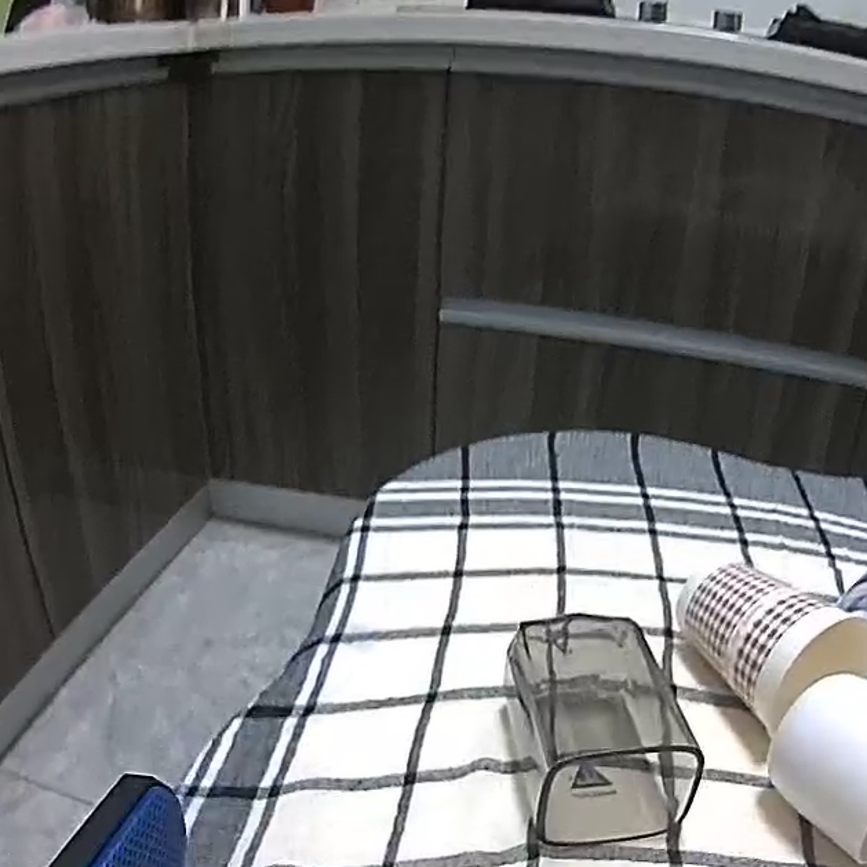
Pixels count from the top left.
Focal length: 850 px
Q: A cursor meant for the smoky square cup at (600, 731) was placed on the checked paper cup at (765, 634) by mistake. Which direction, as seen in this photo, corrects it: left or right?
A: left
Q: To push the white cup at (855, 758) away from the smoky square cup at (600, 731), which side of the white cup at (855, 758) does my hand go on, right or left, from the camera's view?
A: left
